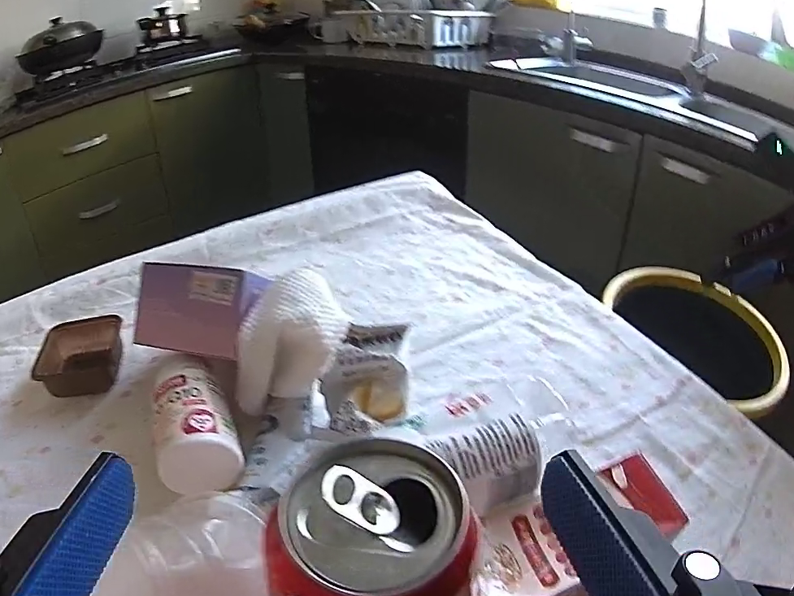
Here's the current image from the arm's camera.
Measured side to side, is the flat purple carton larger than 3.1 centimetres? Yes
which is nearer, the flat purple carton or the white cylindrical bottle The white cylindrical bottle
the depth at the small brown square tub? 37.4 centimetres
